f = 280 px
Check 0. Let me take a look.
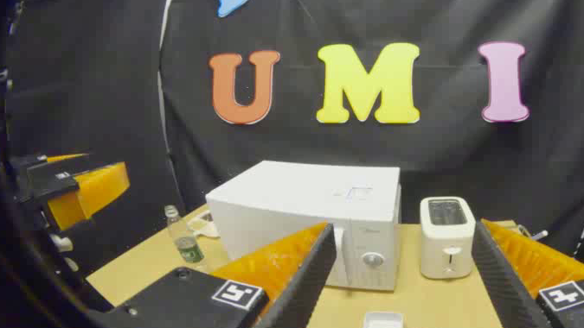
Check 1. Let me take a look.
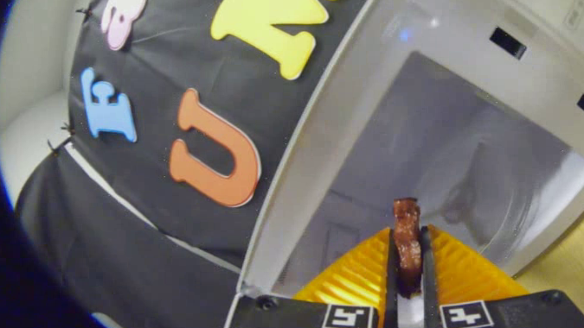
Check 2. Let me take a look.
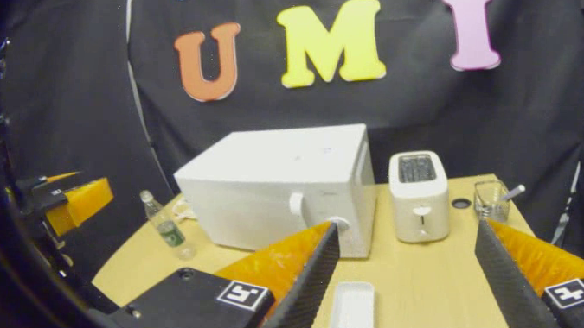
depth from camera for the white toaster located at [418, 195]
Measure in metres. 0.499 m.
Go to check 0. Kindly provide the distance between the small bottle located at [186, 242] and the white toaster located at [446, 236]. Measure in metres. 0.567 m.
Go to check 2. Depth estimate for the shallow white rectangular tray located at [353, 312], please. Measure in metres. 0.428 m.
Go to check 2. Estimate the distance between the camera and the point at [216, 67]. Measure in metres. 0.976 m.
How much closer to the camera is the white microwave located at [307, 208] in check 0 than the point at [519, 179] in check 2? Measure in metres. 0.225 m.
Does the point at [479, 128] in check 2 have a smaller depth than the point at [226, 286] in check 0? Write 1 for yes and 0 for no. 0
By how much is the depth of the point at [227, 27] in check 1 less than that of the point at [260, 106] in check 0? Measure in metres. 0.424 m.
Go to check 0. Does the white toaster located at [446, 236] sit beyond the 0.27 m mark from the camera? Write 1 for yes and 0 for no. 1
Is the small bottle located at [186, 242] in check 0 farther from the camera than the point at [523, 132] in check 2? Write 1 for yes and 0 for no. 0
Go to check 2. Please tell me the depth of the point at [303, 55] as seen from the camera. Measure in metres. 0.869 m.
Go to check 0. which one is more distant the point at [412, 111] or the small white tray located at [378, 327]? The point at [412, 111].
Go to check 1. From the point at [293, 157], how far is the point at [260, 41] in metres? 0.544 m.
